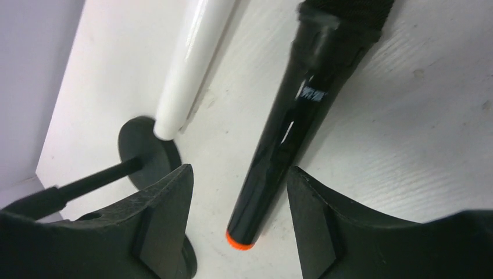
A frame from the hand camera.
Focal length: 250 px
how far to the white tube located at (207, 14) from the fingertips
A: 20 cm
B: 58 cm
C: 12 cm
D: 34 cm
C

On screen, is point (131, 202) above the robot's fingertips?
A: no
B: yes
A

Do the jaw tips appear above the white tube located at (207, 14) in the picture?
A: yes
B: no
B

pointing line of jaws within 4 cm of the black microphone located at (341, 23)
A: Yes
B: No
B

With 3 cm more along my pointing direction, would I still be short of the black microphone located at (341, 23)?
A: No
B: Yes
B

